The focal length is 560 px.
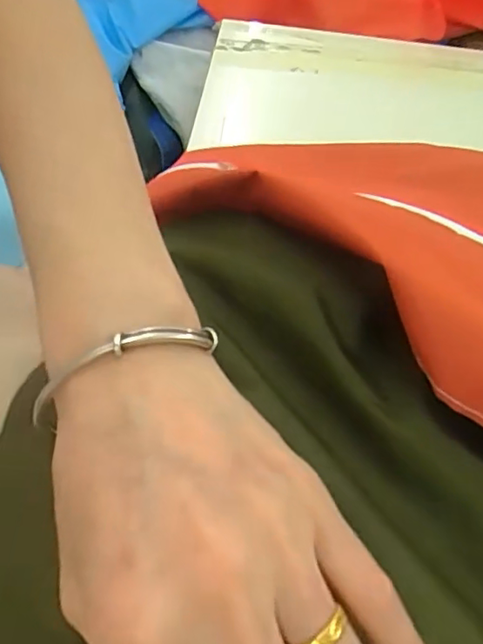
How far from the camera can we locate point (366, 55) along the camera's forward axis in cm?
49.1

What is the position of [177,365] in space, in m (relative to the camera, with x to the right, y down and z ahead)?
(-0.021, 0.014, 0.188)

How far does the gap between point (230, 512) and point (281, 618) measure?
0.028 meters

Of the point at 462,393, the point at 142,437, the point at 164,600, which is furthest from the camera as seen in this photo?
the point at 462,393

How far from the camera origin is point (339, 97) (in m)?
0.497

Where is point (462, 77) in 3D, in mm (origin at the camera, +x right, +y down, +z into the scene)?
(199, -220, 485)

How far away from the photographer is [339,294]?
0.831 feet

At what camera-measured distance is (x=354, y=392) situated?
0.236m

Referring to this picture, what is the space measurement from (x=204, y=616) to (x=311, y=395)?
0.114m

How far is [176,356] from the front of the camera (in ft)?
0.624

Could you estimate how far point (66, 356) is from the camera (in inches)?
7.31

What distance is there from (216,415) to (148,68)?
48.6cm

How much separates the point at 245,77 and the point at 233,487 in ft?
1.311

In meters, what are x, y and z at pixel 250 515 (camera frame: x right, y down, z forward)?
(0.002, 0.051, 0.159)

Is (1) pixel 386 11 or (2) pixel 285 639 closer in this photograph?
(2) pixel 285 639

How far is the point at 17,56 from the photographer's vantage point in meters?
0.224

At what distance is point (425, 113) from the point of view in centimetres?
50.6

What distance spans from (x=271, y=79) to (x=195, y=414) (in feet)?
1.253

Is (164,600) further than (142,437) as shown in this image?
No

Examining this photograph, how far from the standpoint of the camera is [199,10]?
1.953 feet

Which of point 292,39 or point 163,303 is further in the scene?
point 292,39

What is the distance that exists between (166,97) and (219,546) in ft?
1.623

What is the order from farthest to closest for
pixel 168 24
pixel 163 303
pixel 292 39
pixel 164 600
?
pixel 168 24
pixel 292 39
pixel 163 303
pixel 164 600
